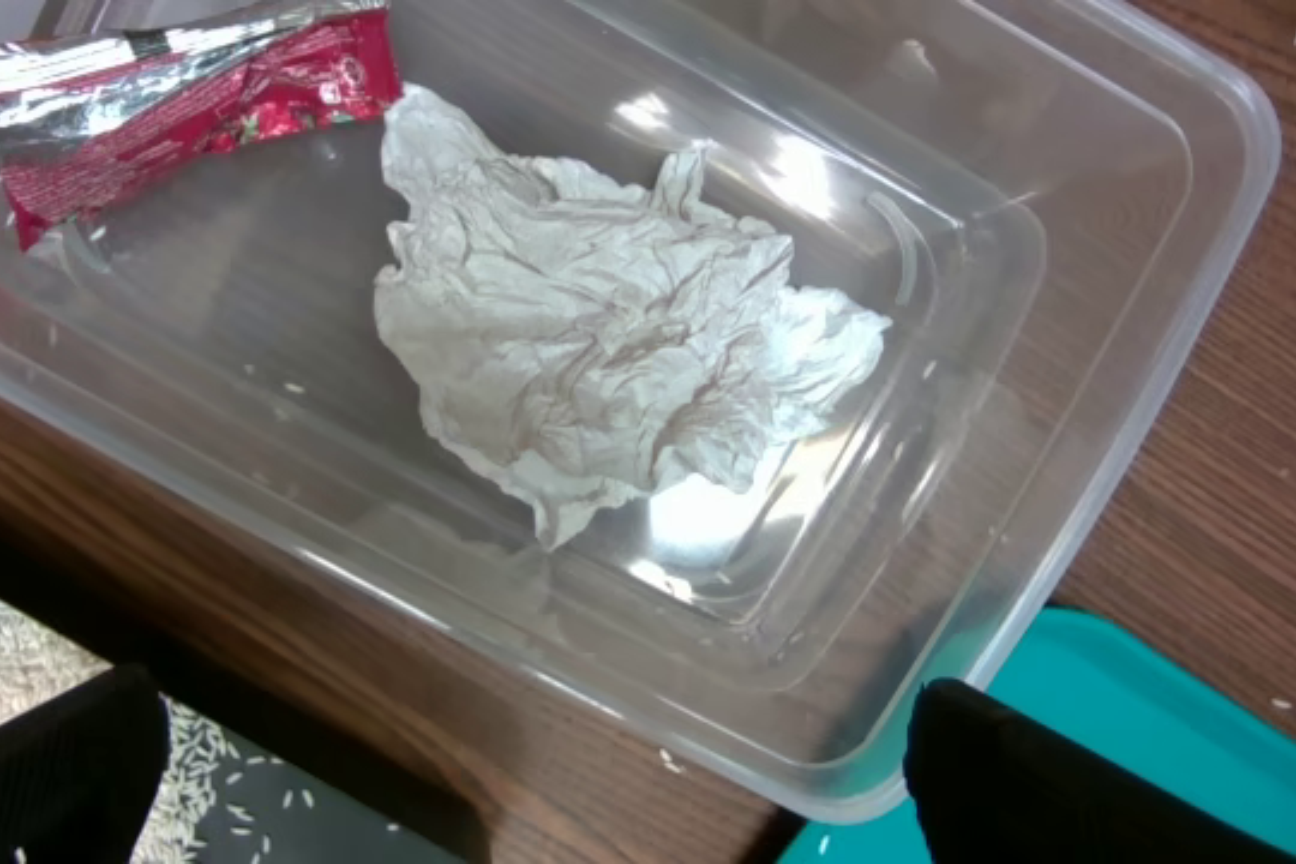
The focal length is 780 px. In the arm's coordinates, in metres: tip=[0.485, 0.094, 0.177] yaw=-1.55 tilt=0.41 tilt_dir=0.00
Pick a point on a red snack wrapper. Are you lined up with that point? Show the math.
Red snack wrapper: at (87, 111)
Going straight down, the gripper lands at: (532, 514)
Offset right in the image ≈ -0.126 m
Offset up in the image ≈ 0.117 m
Image right, in the arm's axes = (cos(yaw), sin(yaw)) = (cos(-1.55), sin(-1.55)) = (0.021, -1.000)
Image up, in the arm's axes = (-sin(yaw), cos(yaw)) = (1.000, 0.021)
Move = offset right · image right + offset up · image up = -0.126 · (0.021, -1.000) + 0.117 · (1.000, 0.021) = (0.114, 0.128) m
Target = tip + move = (0.485, 0.094) + (0.114, 0.128) = (0.599, 0.222) m
Length of the move = √(0.114² + 0.128²) = 0.171 m
Lined up (within 0.02 m)? 0.171 ≥ 0.02, so no
